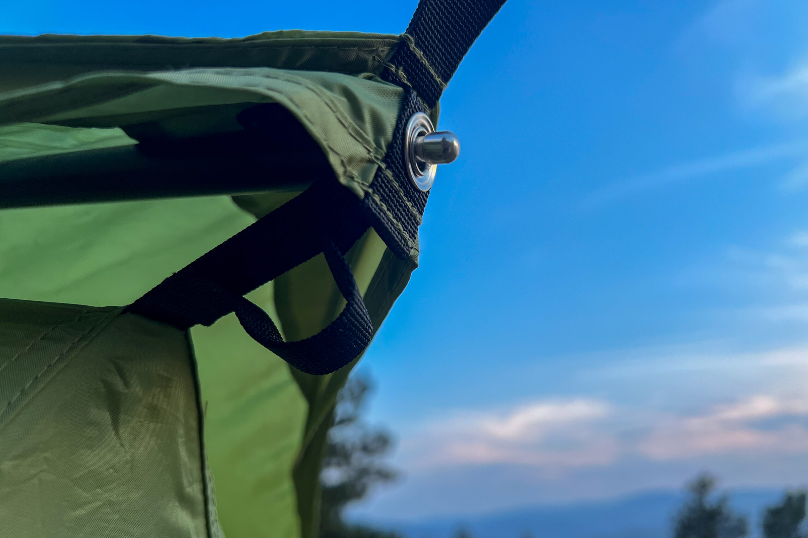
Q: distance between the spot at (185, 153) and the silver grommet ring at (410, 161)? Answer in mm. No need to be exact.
66 mm

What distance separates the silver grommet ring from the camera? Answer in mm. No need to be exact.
222 mm

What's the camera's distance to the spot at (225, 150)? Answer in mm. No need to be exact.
237 mm

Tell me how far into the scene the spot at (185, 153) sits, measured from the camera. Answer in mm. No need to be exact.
244 mm

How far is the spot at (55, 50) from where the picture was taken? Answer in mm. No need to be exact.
226 mm

